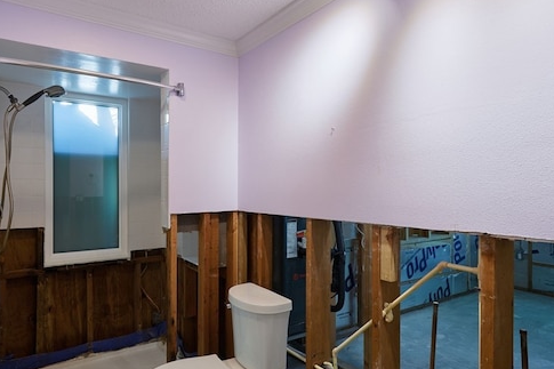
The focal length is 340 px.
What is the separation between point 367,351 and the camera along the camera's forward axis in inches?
108

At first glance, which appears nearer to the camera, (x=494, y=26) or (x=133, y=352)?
(x=494, y=26)

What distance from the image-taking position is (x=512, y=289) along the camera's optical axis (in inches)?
49.4

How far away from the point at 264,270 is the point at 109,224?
157 cm

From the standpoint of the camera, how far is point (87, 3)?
1.81m

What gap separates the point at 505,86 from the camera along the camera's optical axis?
1168 mm

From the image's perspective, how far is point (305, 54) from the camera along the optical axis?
190cm

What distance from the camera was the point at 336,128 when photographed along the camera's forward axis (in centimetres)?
172

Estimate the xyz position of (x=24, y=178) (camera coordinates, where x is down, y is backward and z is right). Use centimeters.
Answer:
(-5, -257, -201)

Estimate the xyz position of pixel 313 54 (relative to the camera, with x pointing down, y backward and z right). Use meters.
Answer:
(-0.70, -1.85, 0.19)

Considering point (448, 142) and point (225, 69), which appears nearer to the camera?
point (448, 142)

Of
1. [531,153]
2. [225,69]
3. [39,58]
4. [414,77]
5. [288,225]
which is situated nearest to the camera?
[531,153]

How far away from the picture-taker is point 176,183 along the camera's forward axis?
7.13ft

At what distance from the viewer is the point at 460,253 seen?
17.0 ft

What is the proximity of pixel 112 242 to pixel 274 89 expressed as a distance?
2.02 m

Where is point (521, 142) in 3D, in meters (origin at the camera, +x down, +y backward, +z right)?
(-0.13, -1.14, 0.76)

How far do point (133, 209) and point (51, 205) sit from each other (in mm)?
648

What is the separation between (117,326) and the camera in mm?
2892

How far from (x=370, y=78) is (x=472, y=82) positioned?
1.39ft

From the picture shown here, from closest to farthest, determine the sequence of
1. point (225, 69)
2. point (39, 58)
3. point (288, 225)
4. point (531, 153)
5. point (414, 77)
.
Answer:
1. point (531, 153)
2. point (414, 77)
3. point (39, 58)
4. point (225, 69)
5. point (288, 225)

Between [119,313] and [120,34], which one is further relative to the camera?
[119,313]

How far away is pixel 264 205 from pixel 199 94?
866 mm

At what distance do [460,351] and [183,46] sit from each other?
3622mm
